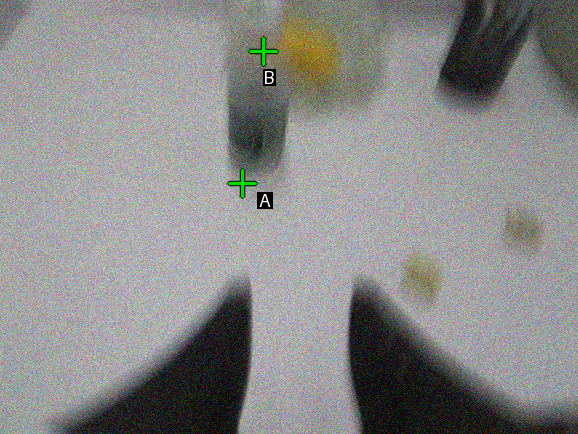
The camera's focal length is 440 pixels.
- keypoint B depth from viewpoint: 36.5 centimeters
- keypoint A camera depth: 45.7 centimeters
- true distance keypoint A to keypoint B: 14.2 centimeters
